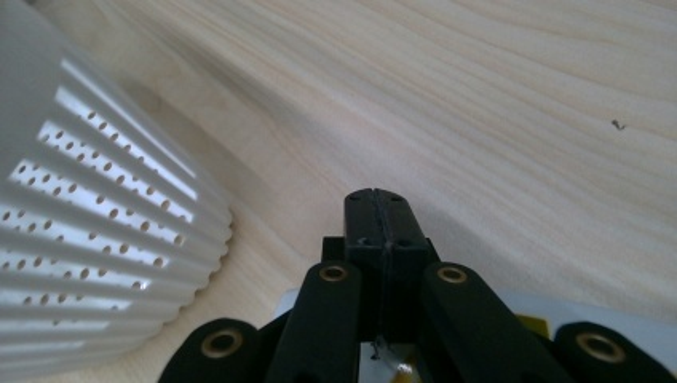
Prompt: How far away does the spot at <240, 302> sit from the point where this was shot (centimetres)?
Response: 12.8 cm from the camera.

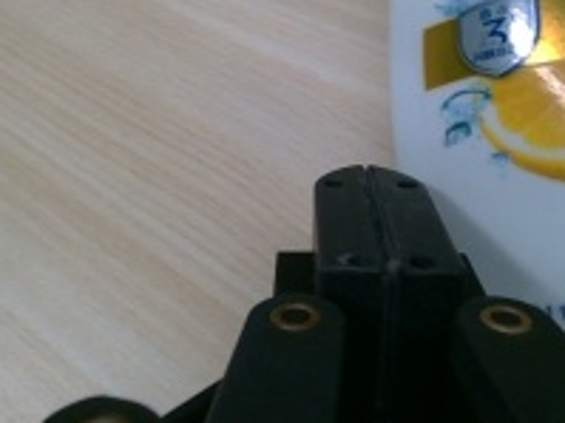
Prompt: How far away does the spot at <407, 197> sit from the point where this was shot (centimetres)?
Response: 9.3 cm from the camera.

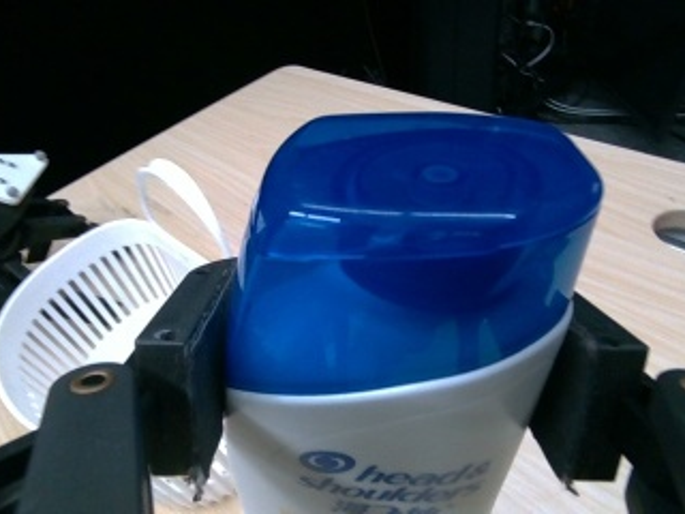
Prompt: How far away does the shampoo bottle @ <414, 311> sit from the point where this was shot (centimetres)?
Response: 6.3 cm from the camera.

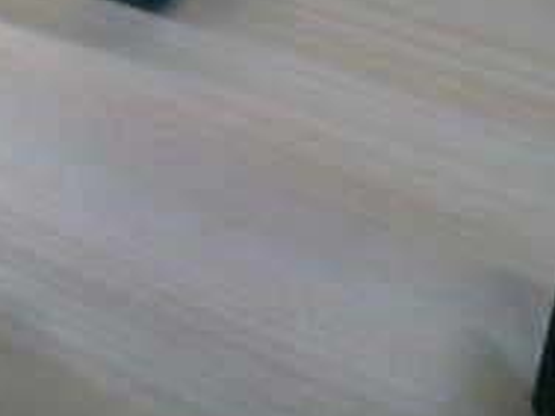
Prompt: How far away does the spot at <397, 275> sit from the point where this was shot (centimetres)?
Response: 11.1 cm from the camera.

